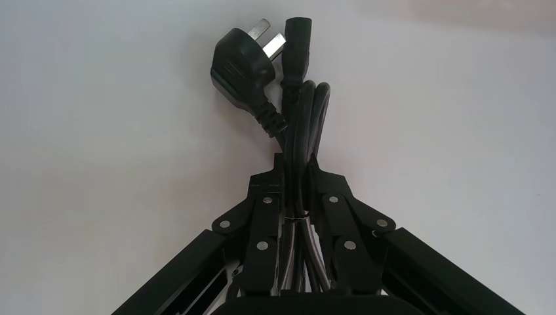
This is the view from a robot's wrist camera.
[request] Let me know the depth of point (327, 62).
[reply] 0.183 m.
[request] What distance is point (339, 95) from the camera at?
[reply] 0.185 m.
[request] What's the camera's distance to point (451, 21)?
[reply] 0.190 m.
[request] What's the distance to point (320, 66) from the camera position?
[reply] 0.183 m.
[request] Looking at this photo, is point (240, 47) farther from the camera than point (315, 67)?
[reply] Nope.
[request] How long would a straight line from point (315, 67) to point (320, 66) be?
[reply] 0.003 m.
